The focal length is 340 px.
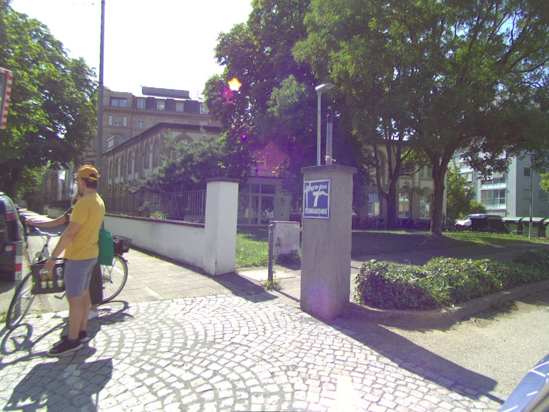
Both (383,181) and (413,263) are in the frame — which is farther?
(383,181)

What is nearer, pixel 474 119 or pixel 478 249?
pixel 474 119

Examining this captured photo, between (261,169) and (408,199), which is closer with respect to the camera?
(261,169)

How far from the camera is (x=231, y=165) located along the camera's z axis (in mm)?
20637

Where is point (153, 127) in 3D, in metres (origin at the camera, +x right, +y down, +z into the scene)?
(-10.16, -6.30, 28.27)

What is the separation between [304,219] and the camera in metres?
4.85

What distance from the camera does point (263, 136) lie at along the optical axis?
51.3 ft

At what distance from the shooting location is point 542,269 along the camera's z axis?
24.3 feet

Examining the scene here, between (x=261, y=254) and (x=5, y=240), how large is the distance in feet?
17.2

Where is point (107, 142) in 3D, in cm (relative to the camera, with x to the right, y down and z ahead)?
(-2106, -767, 4245)

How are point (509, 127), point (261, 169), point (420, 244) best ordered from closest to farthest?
1. point (509, 127)
2. point (420, 244)
3. point (261, 169)

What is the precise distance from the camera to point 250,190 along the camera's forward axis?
28.2 metres

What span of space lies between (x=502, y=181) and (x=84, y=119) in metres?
55.9

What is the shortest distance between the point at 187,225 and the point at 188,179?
13076 millimetres

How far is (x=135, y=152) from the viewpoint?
109 ft

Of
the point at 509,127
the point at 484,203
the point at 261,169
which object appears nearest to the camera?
the point at 509,127

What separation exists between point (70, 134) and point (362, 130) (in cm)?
2333

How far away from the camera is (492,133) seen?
9.53 m

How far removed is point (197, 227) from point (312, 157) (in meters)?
8.74

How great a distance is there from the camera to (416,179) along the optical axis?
30.9 metres

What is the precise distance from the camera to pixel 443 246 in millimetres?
13002

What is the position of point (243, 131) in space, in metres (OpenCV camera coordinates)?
(-2.09, -4.81, 22.70)

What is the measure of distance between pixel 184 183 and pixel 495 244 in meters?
16.7
